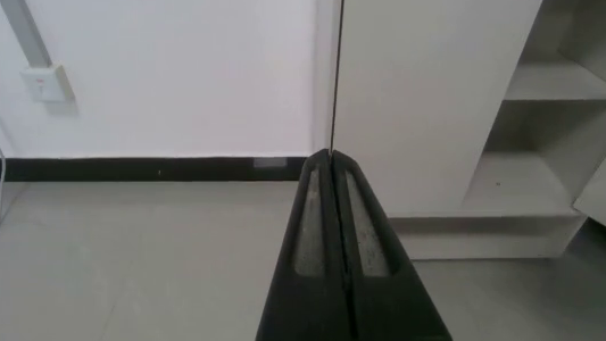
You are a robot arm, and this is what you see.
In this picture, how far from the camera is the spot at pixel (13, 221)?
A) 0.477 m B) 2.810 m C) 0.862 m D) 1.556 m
C) 0.862 m
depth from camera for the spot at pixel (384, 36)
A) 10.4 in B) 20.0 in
B) 20.0 in
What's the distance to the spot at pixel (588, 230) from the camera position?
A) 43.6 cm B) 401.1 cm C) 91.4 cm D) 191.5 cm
C) 91.4 cm
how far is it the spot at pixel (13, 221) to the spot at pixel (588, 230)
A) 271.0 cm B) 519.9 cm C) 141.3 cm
C) 141.3 cm
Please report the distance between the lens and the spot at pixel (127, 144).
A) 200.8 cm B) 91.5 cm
B) 91.5 cm
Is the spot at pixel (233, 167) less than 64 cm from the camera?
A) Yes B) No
B) No
